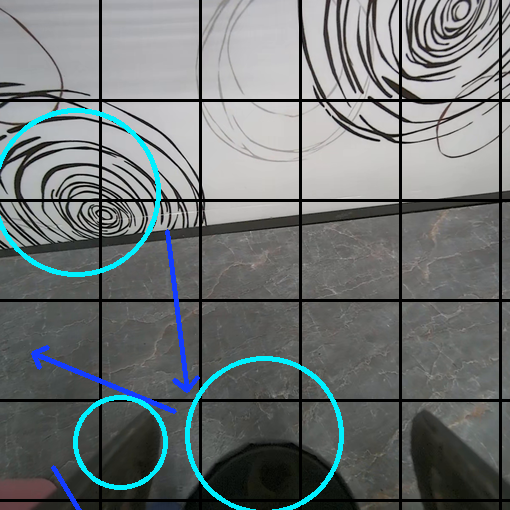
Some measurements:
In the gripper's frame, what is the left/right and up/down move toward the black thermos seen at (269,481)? Left: 0.006 meters, down: 0.014 meters.
